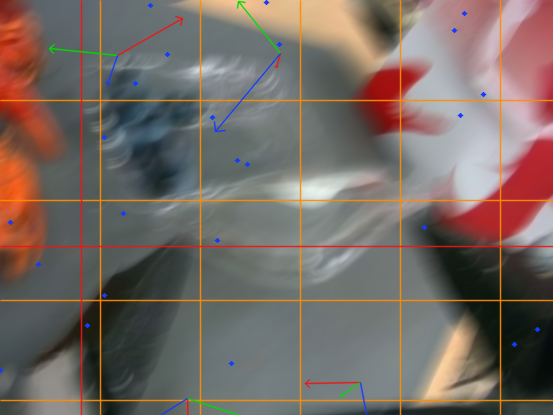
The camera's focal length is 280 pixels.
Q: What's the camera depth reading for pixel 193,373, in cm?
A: 16.7 cm.
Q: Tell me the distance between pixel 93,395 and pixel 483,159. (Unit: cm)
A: 45.5 cm.
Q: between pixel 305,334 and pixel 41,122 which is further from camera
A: Pixel 305,334.
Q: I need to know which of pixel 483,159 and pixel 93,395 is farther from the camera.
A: Pixel 483,159.
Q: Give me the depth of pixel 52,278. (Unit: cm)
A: 14.9 cm.
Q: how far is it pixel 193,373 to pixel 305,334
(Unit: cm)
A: 9.2 cm.
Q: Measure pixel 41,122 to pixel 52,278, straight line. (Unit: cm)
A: 6.8 cm.
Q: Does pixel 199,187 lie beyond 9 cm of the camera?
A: Yes.
